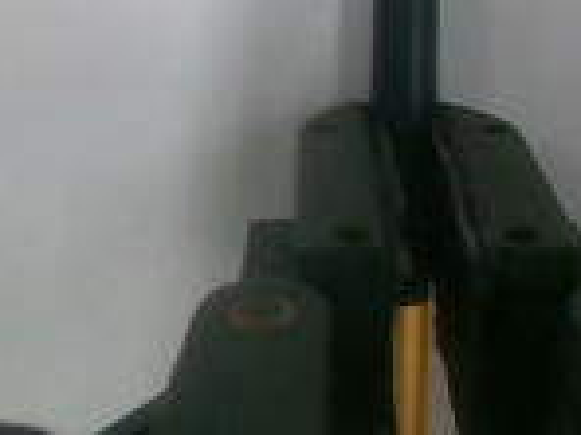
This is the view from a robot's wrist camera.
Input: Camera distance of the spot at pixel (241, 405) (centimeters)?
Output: 6.0
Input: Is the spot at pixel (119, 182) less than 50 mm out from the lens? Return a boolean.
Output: false
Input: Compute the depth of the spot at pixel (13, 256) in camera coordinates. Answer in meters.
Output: 0.109
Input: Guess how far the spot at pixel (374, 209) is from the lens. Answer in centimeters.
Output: 7.5
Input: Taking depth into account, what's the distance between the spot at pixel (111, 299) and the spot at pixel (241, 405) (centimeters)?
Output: 5.5
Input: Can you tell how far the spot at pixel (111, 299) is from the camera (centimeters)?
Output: 11.1
